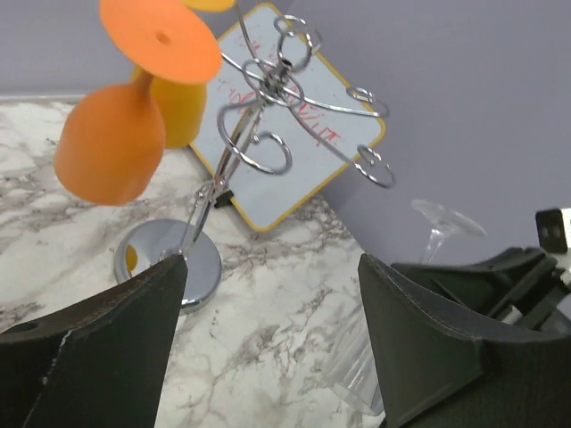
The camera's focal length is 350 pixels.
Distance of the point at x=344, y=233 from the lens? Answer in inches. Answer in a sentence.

Its depth is about 29.9 inches.

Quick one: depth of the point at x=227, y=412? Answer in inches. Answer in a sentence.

The point at x=227, y=412 sits about 16.9 inches away.

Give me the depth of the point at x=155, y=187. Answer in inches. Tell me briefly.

Approximately 22.5 inches.

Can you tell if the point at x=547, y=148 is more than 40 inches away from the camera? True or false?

False.

